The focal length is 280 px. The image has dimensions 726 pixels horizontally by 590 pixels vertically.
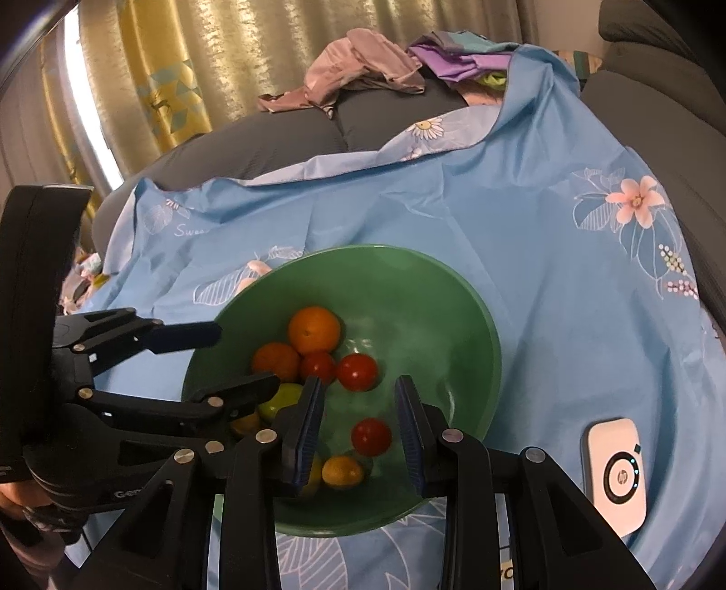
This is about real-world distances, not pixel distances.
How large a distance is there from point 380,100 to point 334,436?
58.5 cm

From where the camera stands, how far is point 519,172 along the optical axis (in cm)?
41.0

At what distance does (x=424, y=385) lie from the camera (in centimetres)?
20.3

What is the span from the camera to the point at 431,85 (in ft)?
1.42

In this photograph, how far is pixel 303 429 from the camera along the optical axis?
0.271ft

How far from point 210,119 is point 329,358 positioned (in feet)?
3.47

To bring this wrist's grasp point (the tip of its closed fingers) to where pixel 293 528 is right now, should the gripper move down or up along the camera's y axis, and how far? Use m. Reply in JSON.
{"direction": "down", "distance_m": 0.057}

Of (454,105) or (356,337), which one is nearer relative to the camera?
(356,337)

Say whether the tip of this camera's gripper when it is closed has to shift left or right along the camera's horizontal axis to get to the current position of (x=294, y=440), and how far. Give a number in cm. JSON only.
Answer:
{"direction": "left", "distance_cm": 2.1}

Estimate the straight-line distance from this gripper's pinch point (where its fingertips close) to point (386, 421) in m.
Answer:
0.08

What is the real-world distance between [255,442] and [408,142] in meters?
0.52

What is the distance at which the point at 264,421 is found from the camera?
0.19 meters

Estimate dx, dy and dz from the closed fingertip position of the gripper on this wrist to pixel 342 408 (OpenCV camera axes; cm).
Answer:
(-1.6, 3.9, 7.9)

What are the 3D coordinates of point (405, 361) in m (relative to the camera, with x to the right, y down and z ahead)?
(0.036, 0.040, 0.221)

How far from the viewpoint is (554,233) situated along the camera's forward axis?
1.031ft

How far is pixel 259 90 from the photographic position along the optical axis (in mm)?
695

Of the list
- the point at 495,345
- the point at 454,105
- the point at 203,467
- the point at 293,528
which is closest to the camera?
the point at 203,467

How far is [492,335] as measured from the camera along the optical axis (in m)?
0.14

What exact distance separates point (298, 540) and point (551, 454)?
18.9cm

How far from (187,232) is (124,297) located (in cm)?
20.8

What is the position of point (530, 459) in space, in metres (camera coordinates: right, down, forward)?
(0.048, 0.042, 0.061)

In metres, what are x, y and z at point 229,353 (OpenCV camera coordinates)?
(-0.108, 0.034, 0.210)

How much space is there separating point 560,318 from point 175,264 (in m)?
0.57

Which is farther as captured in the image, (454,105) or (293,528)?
(454,105)

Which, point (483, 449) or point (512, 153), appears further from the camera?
point (512, 153)

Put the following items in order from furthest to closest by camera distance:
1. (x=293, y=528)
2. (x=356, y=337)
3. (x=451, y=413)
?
(x=356, y=337), (x=451, y=413), (x=293, y=528)

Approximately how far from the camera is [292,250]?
1.181 feet
